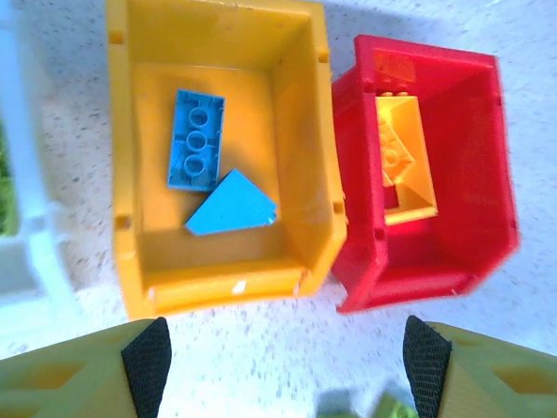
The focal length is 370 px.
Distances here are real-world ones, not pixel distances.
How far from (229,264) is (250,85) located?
0.133 meters

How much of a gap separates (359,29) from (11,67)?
10.39 inches

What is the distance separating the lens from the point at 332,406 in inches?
11.01

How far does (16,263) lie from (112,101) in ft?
0.402

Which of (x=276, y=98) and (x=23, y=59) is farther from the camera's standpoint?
(x=276, y=98)

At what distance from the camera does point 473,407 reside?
63mm

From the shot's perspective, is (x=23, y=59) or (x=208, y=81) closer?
(x=23, y=59)

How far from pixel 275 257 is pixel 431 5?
291 mm

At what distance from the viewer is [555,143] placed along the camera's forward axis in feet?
1.290

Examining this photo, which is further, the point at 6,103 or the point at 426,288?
the point at 426,288

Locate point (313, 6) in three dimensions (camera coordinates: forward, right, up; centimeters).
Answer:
(21.2, 2.0, 11.9)

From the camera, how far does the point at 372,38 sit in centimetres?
22.4

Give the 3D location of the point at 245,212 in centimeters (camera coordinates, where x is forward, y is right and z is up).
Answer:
(23.4, -2.1, -0.2)

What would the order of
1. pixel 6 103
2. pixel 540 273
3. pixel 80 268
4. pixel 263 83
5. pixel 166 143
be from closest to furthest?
pixel 6 103, pixel 80 268, pixel 166 143, pixel 263 83, pixel 540 273

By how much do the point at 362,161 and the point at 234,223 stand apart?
88 mm

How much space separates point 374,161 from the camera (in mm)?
218

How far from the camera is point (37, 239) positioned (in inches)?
6.20

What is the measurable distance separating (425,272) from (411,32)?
0.224 m

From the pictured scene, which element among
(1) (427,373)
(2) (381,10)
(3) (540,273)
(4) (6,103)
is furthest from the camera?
(3) (540,273)

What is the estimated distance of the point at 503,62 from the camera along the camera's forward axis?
0.377 metres

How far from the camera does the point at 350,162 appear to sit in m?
0.239

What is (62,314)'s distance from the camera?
0.615 ft

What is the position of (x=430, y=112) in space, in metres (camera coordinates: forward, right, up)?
(0.310, 0.130, 0.083)
